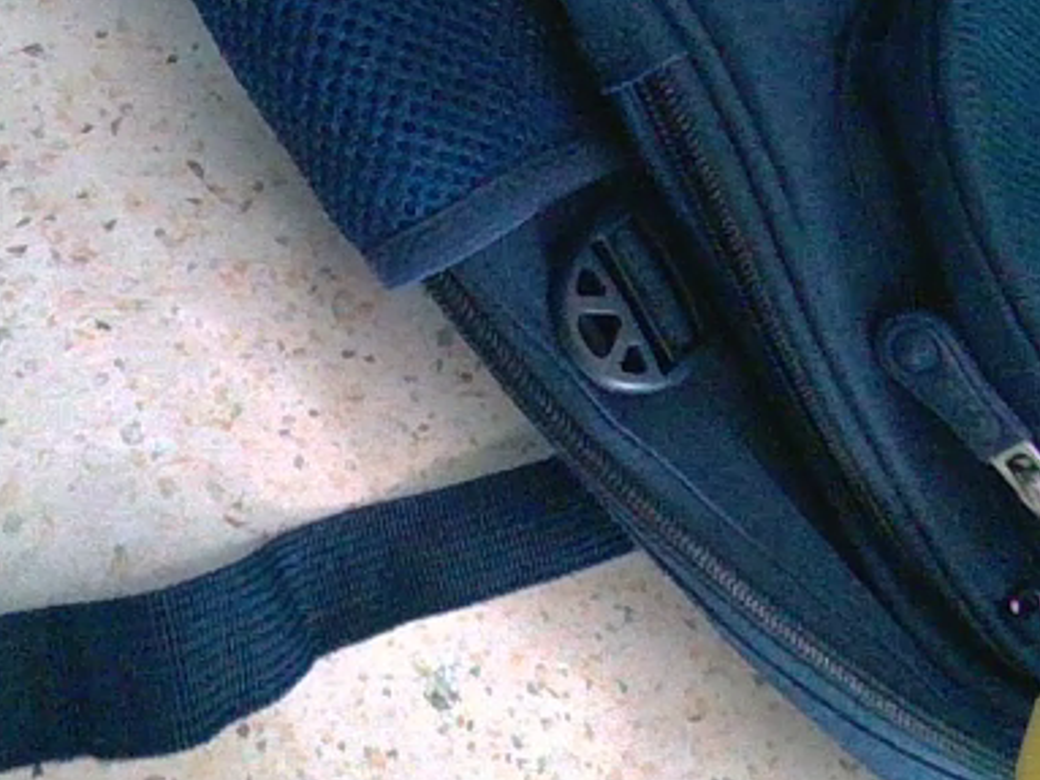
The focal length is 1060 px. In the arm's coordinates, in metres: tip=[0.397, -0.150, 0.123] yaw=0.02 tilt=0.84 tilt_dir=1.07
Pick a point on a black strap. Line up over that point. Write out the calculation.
Black strap: pixel (139, 675)
Where the gripper would land: (198, 666)
Offset right in the image ≈ -0.010 m
Offset up in the image ≈ -0.001 m
Image right, in the arm's axes = (cos(yaw), sin(yaw)) = (cos(0.02), sin(0.02)) = (1.000, 0.020)
Image up, in the arm's axes = (-sin(yaw), cos(yaw)) = (-0.020, 1.000)
Move = offset right × image right + offset up × image up = -0.010 × (1.000, 0.020) + (-0.001) × (-0.020, 1.000) = (-0.010, -0.001) m
Goal = tip + move = (0.397, -0.150) + (-0.010, -0.001) = (0.387, -0.151) m
Distance to move = √((-0.010)² + (-0.001)²) = 0.010 m
Lined up before the move (within 0.02 m)? 0.010 < 0.02, so yes
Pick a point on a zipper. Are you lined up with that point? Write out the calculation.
Zipper: pixel (658, 534)
Where the gripper would land: (198, 666)
Offset right in the image ≈ 0.067 m
Offset up in the image ≈ 0.024 m
Image right, in the arm's axes = (cos(yaw), sin(yaw)) = (cos(0.02), sin(0.02)) = (1.000, 0.020)
Image up, in the arm's axes = (-sin(yaw), cos(yaw)) = (-0.020, 1.000)
Move = offset right × image right + offset up × image up = 0.067 × (1.000, 0.020) + 0.024 × (-0.020, 1.000) = (0.067, 0.025) m
Goal = tip + move = (0.397, -0.150) + (0.067, 0.025) = (0.464, -0.125) m
Distance to move = √(0.067² + 0.025²) = 0.072 m
Lined up (within 0.02 m)? 0.072 ≥ 0.02, so no
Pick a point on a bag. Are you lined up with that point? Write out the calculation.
Bag: pixel (840, 91)
Where the gripper would land: (198, 666)
Offset right in the image ≈ 0.085 m
Offset up in the image ≈ 0.097 m
Image right, in the arm's axes = (cos(yaw), sin(yaw)) = (cos(0.02), sin(0.02)) = (1.000, 0.020)
Image up, in the arm's axes = (-sin(yaw), cos(yaw)) = (-0.020, 1.000)
Move = offset right × image right + offset up × image up = 0.085 × (1.000, 0.020) + 0.097 × (-0.020, 1.000) = (0.083, 0.099) m
Goal = tip + move = (0.397, -0.150) + (0.083, 0.099) = (0.480, -0.051) m
Distance to move = √(0.083² + 0.099²) = 0.129 m
Lined up (within 0.02 m)? 0.129 ≥ 0.02, so no
